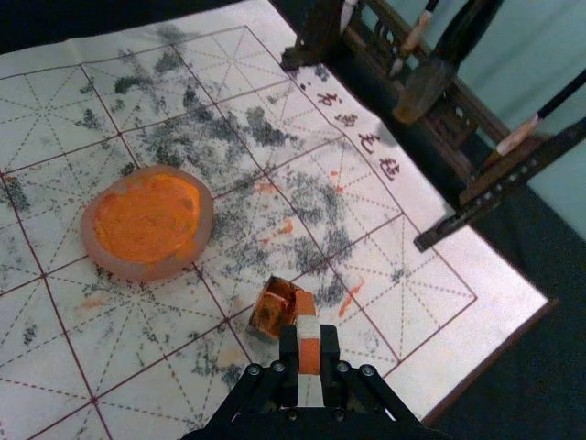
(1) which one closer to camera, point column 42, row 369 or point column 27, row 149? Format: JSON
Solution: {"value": "point column 42, row 369"}
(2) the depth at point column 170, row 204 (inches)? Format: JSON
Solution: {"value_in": 11.7}
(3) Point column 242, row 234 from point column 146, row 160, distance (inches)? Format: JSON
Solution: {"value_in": 4.4}
